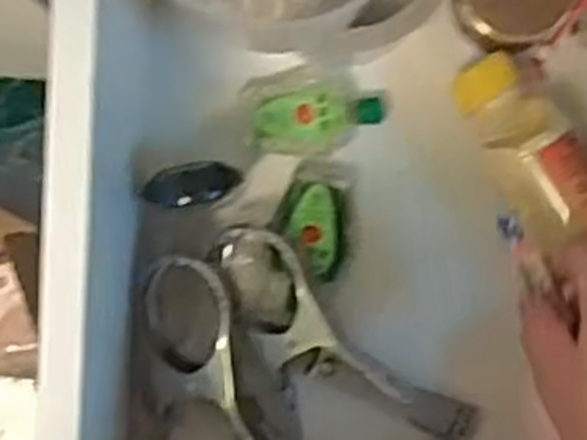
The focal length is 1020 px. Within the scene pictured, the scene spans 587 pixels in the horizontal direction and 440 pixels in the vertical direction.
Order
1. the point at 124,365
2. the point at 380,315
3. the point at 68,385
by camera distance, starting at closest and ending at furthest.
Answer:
the point at 68,385
the point at 124,365
the point at 380,315

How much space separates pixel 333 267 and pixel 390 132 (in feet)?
0.227

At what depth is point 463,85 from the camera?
0.454m

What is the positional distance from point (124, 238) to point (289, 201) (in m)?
0.079

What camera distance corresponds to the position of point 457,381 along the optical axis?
0.472 meters

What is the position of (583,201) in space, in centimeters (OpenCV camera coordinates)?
(12.6, -0.8, 43.6)

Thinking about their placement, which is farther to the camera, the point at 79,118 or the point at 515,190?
the point at 515,190

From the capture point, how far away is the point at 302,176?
466 mm

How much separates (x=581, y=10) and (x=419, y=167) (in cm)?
10.3

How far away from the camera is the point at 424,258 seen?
476 millimetres

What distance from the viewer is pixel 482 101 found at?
452 mm

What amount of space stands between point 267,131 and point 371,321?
0.100 metres

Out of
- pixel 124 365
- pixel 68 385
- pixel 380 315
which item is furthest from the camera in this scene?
pixel 380 315

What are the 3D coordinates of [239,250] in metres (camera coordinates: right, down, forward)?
(-0.025, 0.014, 0.469)

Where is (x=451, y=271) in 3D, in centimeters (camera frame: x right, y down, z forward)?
(7.5, 2.4, 47.6)

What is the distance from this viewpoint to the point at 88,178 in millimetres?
351

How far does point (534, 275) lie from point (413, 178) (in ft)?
0.313

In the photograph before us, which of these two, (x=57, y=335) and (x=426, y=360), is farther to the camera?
(x=426, y=360)

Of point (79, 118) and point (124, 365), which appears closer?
point (79, 118)

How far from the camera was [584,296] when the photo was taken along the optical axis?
0.350 metres

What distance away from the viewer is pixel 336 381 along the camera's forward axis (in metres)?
0.458

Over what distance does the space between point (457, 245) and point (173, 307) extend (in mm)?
135

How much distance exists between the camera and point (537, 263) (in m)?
0.401
